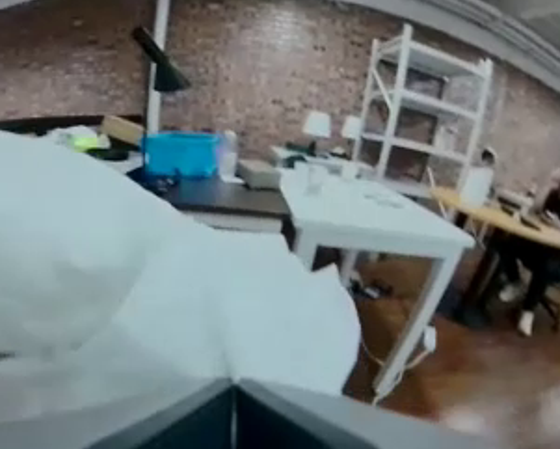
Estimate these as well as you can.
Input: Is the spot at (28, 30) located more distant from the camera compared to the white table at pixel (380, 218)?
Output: yes
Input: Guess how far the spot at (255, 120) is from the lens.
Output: approximately 2.79 m
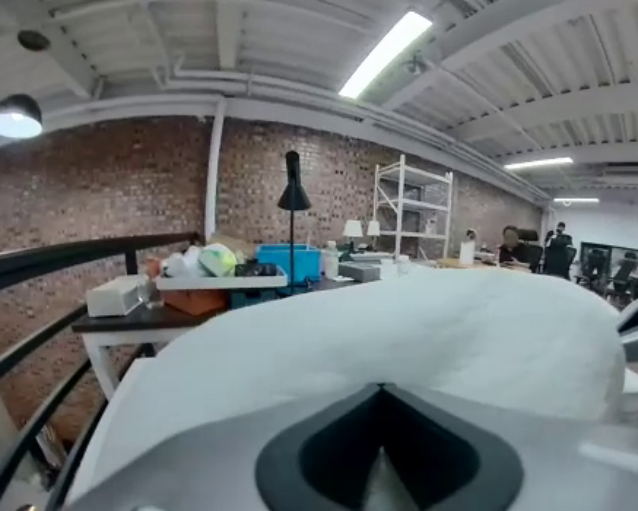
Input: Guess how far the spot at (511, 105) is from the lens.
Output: approximately 2.02 m
